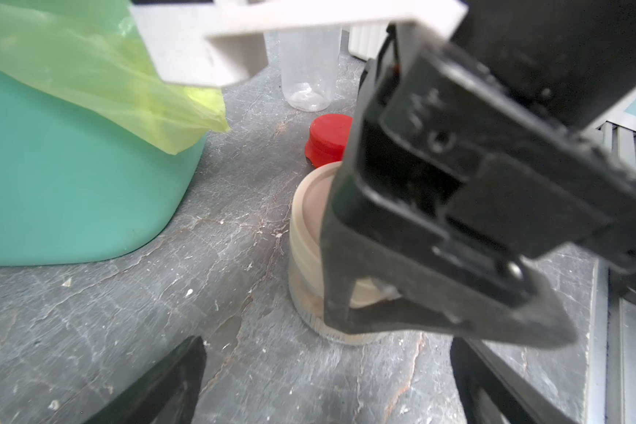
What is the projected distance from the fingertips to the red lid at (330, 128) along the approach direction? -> 8.0 inches from the fingertips.
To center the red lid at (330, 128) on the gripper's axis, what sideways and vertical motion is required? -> It's 0.2 inches right and 1.8 inches up.
